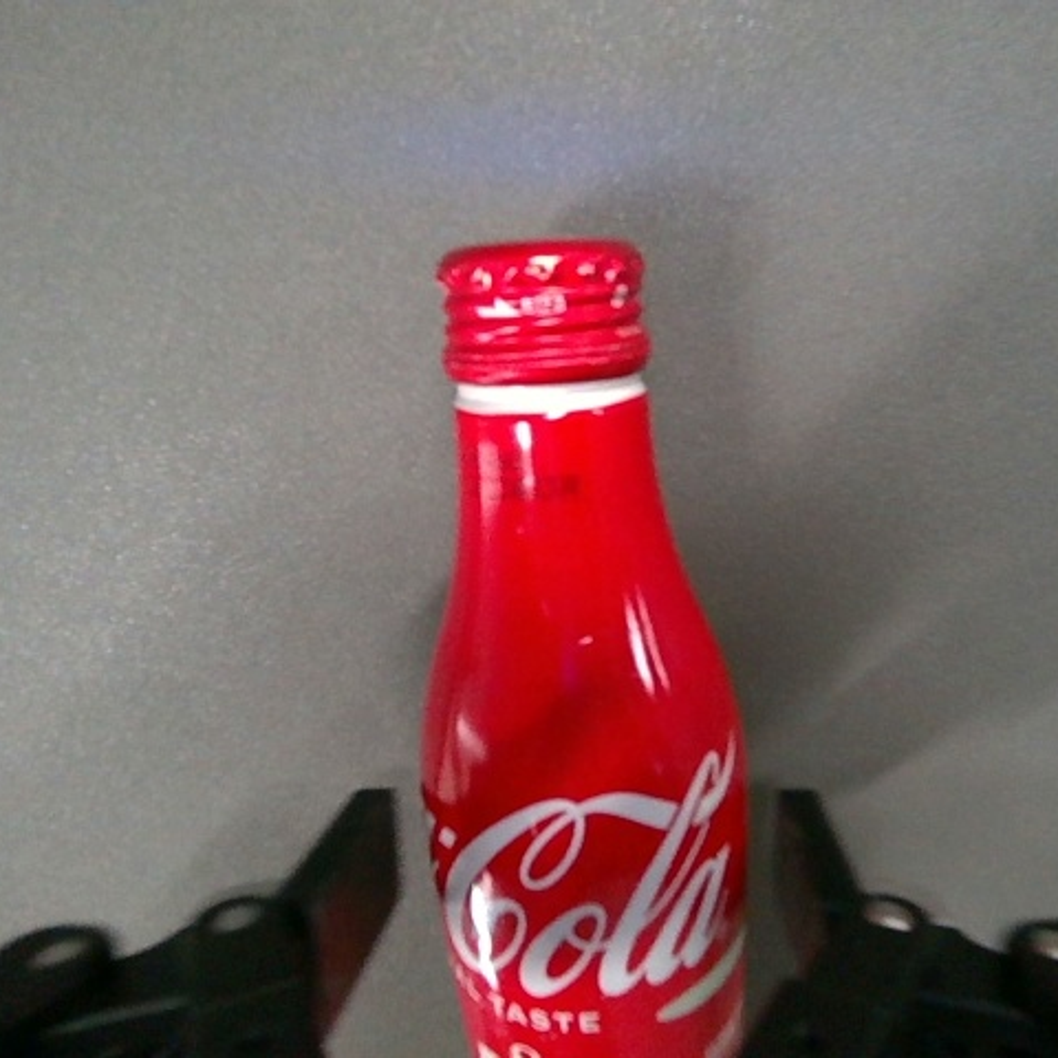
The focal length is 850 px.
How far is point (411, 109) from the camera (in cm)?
13.3
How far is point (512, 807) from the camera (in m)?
0.106
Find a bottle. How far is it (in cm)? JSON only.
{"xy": [576, 660], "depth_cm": 10.6}
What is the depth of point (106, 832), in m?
0.168
